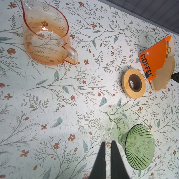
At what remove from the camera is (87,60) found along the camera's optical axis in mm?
316

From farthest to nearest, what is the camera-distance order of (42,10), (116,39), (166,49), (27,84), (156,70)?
(116,39) > (156,70) > (166,49) > (27,84) > (42,10)

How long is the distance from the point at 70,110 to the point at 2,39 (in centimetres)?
21.0

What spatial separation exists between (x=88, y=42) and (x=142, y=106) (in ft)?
0.929

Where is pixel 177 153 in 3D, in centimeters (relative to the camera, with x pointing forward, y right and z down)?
(35.5, 36.2, 24.9)

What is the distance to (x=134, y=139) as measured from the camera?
0.281 metres

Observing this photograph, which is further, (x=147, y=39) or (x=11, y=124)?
(x=147, y=39)

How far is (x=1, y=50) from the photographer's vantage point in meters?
0.260

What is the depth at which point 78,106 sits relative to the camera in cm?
28.3

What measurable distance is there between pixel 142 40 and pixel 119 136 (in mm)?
388

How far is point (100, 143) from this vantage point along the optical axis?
0.918 ft

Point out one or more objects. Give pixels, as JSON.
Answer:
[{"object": "orange glass carafe", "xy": [45, 35]}, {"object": "green glass dripper", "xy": [138, 148]}]

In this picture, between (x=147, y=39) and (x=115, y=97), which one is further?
(x=147, y=39)

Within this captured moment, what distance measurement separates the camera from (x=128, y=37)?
0.390m

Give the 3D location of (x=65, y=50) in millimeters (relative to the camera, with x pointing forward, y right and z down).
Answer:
(236, -50, -82)

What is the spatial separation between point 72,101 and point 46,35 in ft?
0.585

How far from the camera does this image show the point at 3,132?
0.233 meters

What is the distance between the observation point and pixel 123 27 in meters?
0.393
